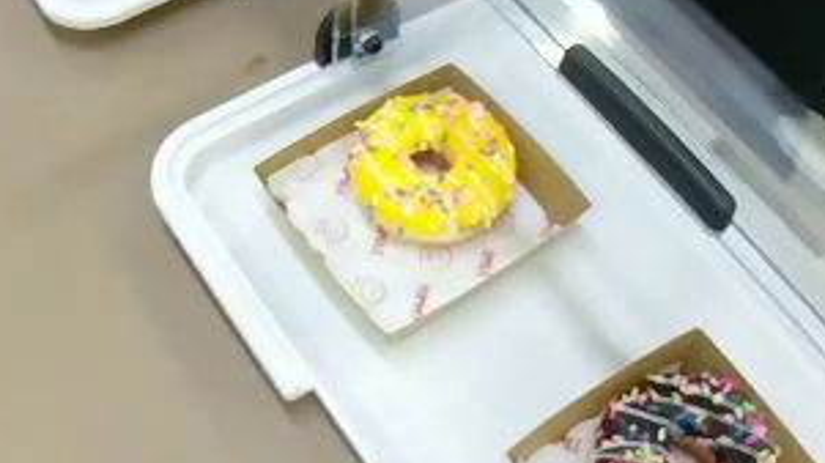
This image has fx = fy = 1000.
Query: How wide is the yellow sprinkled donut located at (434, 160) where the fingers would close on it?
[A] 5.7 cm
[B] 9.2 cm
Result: [B] 9.2 cm
